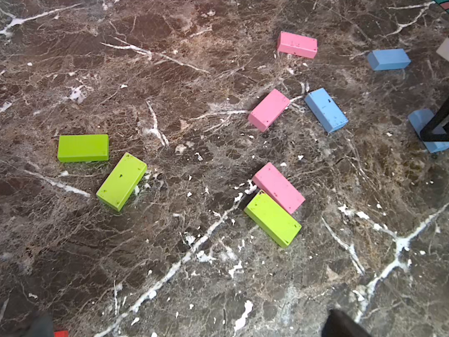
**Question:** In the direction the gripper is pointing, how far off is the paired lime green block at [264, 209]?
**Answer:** 20.8 cm.

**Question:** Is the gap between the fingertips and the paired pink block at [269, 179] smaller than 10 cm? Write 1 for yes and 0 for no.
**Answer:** 0

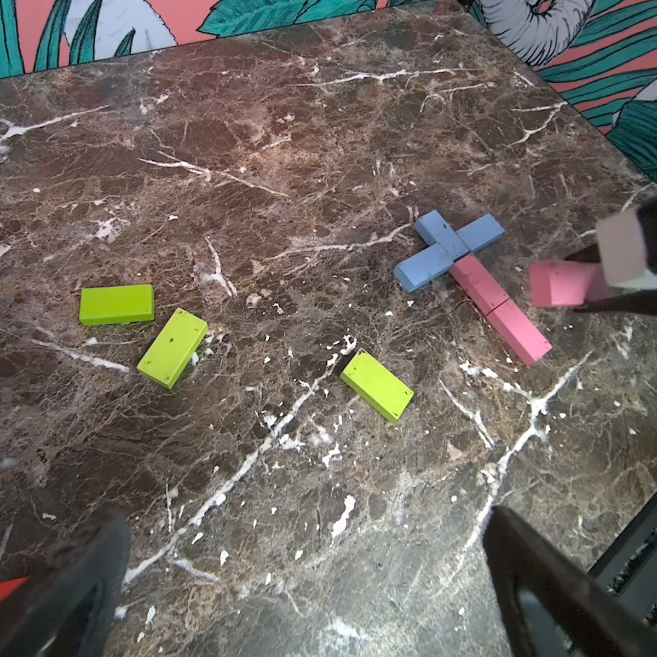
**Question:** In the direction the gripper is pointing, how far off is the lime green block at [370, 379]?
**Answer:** 20.6 cm.

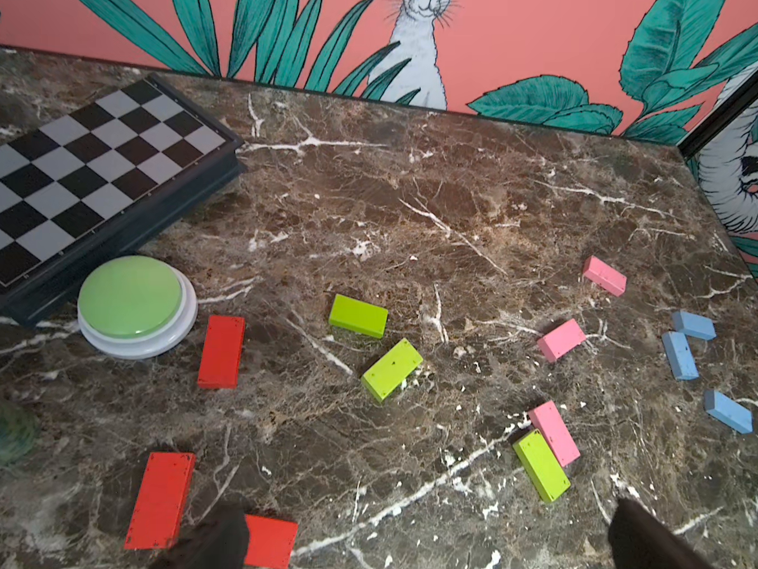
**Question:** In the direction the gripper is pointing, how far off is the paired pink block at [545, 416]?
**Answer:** 25.4 cm.

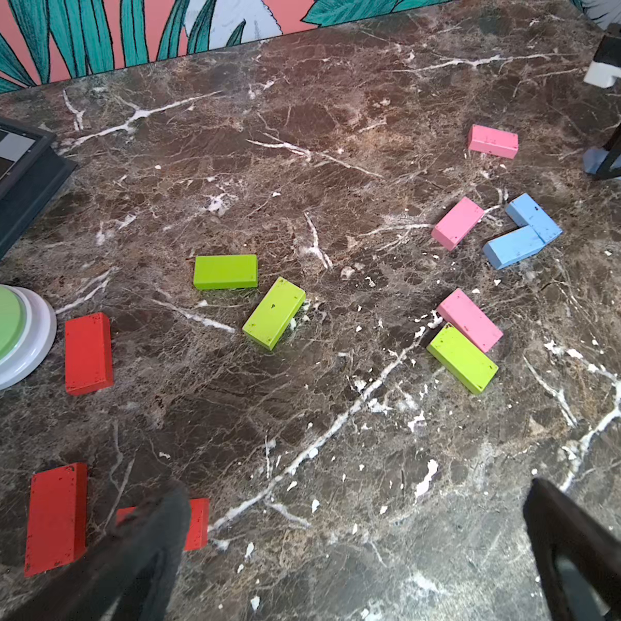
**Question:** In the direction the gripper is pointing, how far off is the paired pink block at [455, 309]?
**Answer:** 24.1 cm.

